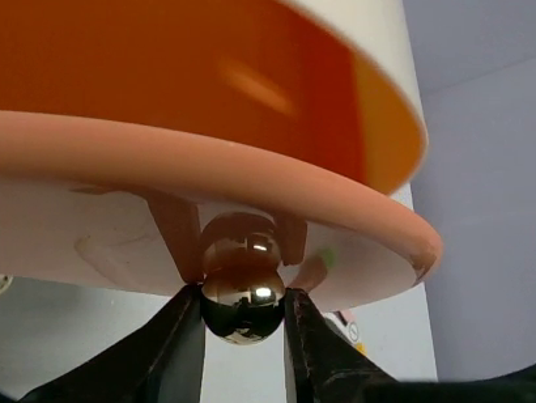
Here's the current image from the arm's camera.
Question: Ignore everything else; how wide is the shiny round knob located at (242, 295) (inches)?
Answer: 0.8 in

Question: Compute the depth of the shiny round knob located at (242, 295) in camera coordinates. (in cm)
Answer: 12.8 cm

